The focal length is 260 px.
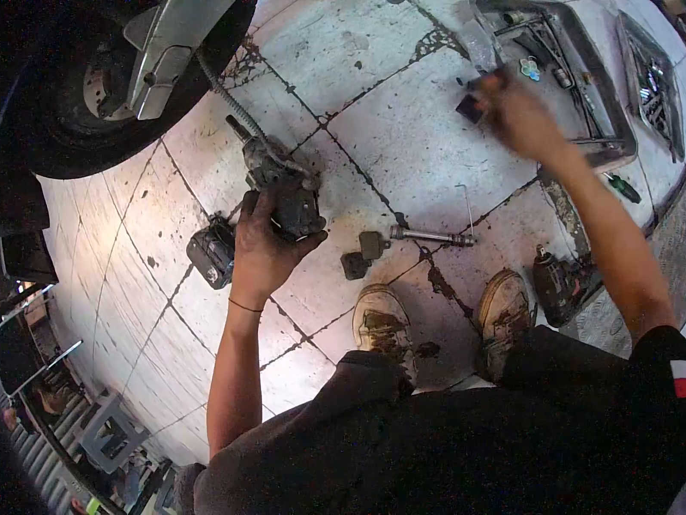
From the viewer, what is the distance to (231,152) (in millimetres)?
464

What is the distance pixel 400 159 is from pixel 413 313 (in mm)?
288

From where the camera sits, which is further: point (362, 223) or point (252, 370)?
point (362, 223)

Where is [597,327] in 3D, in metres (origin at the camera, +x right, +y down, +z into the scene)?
(0.587, 0.160, 0.381)

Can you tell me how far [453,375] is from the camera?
1.672ft

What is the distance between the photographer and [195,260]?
459 mm

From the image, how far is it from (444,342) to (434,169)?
340 mm

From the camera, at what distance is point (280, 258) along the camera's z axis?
0.316 m

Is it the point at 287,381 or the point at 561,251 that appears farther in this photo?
the point at 287,381

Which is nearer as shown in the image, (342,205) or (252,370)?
(252,370)

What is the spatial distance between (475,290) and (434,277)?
8.9 cm

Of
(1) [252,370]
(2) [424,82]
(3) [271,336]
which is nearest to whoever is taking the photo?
(1) [252,370]

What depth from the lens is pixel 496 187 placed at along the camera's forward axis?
0.394 metres

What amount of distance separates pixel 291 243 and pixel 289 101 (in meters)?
0.285

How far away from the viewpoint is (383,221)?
17.77 inches

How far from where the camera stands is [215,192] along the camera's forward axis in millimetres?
496

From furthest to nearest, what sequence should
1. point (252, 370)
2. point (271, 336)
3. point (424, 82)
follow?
point (271, 336), point (424, 82), point (252, 370)

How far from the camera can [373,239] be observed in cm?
46.4

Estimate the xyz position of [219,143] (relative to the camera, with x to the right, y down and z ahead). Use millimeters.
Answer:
(-261, -234, 465)

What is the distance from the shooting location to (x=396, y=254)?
0.463 m

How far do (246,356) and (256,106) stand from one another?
441 millimetres

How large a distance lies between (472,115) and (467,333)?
1.384ft

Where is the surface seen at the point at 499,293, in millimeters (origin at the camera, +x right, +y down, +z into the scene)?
(259, 58, 379)
